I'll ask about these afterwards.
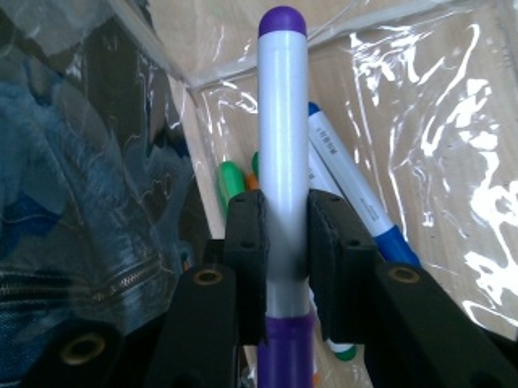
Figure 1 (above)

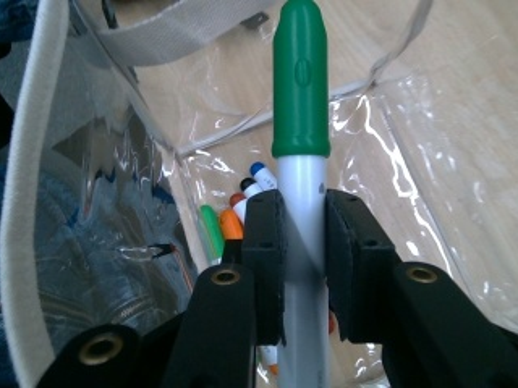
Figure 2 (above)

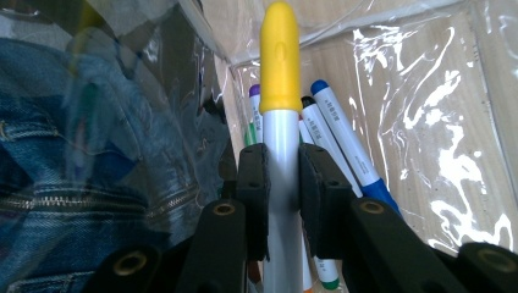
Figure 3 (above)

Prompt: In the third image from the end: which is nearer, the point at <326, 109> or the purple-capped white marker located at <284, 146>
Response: The purple-capped white marker located at <284, 146> sits closer.

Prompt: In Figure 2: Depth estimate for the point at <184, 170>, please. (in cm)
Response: Its depth is about 31.9 centimeters.

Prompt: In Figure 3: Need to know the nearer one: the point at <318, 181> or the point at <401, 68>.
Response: The point at <318, 181>, it seems.

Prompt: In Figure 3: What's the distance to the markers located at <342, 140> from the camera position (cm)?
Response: It's roughly 20.4 centimeters from the lens.

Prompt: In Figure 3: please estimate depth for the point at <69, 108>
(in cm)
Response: 22.1 centimeters or so.

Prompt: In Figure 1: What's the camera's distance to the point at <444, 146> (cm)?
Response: Estimated at 21.7 centimeters.

